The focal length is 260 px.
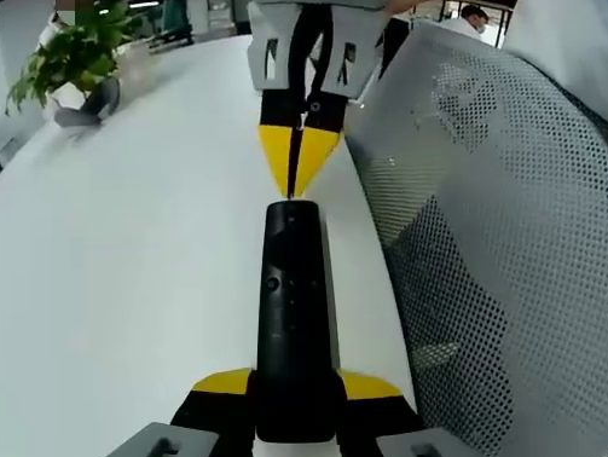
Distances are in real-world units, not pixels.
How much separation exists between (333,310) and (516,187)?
137mm

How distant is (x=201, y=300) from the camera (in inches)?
5.81

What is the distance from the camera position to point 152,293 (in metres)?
0.15

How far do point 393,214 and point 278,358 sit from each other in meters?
0.15

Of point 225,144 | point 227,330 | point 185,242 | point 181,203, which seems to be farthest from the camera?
point 225,144

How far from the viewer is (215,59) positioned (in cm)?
61.5

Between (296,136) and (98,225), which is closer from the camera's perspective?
(296,136)

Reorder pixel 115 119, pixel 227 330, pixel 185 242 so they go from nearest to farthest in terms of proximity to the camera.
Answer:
pixel 227 330 → pixel 185 242 → pixel 115 119

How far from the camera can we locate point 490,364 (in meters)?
0.11

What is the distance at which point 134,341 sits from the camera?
126 mm

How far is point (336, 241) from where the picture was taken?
17.7 centimetres

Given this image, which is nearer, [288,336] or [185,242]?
[288,336]

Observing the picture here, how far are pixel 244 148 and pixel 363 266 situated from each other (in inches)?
6.94

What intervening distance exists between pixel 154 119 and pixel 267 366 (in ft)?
1.33

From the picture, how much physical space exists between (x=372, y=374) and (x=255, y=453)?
0.08 metres

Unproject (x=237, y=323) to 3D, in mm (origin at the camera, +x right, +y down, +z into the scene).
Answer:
(-39, 55, 139)

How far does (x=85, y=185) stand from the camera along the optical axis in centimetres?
23.5

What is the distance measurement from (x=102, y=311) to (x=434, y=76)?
32.2cm

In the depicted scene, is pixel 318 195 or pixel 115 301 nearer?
pixel 115 301

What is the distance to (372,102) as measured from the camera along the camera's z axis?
23.3 cm

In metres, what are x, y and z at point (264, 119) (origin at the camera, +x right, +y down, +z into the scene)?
(-0.024, -0.066, 0.143)

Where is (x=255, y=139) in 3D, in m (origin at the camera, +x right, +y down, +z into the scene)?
(-0.053, -0.099, 0.268)

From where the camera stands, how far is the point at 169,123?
0.32 meters
